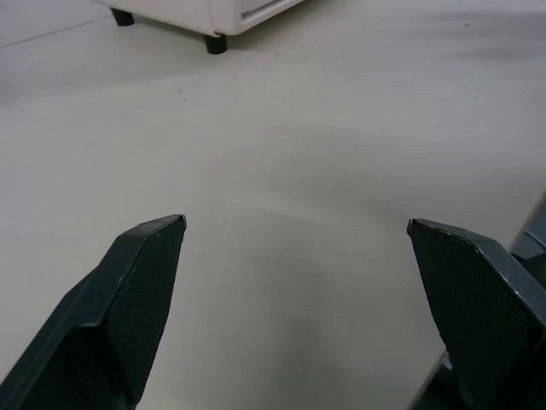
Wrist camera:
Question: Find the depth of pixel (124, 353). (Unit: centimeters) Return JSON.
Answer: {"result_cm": 6.1}

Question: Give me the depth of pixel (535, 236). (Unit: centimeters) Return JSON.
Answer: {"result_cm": 15.8}

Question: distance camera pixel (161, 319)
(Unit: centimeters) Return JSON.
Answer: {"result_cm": 7.9}

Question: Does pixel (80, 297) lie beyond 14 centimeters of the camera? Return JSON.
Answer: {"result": false}

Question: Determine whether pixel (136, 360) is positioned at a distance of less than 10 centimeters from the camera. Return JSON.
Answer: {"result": true}

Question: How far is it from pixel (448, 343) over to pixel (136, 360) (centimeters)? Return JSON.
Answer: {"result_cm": 6.9}

